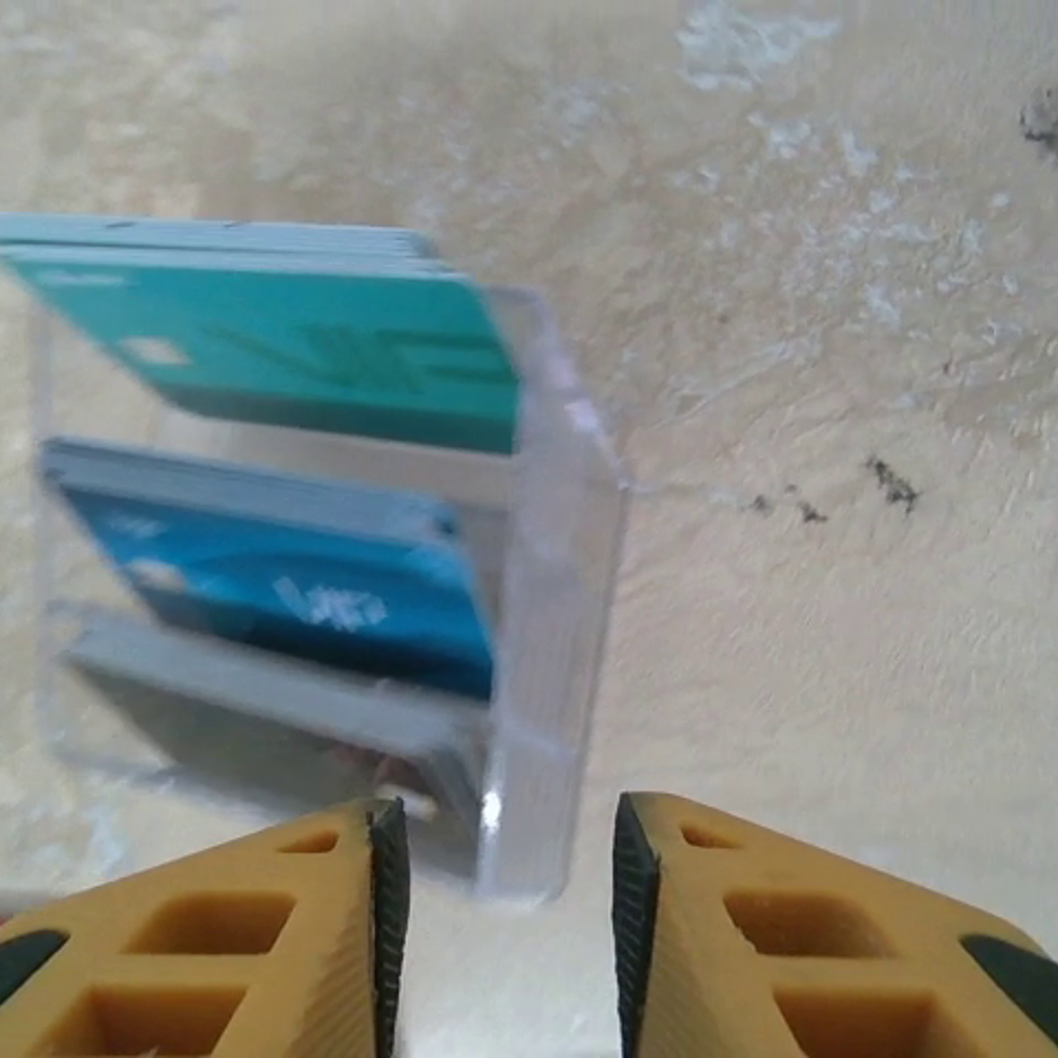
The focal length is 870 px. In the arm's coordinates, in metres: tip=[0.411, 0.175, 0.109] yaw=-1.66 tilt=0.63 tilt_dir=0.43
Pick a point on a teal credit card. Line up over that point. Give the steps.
Teal credit card: at (382, 347)
Where the gripper would land: (668, 713)
Offset right in the picture ≈ -0.033 m
Offset up in the picture ≈ 0.064 m
Picture right, in the arm's axes = (cos(yaw), sin(yaw)) = (cos(-1.66), sin(-1.66)) = (-0.089, -0.996)
Picture up, in the arm's axes = (-sin(yaw), cos(yaw)) = (0.996, -0.089)
Move = offset right × picture right + offset up × picture up = -0.033 × (-0.089, -0.996) + 0.064 × (0.996, -0.089) = (0.067, 0.027) m
Target = tip + move = (0.411, 0.175) + (0.067, 0.027) = (0.478, 0.202) m
Length of the move = √(0.067² + 0.027²) = 0.072 m
Already lined up (within 0.02 m)? 0.072 ≥ 0.02, so no
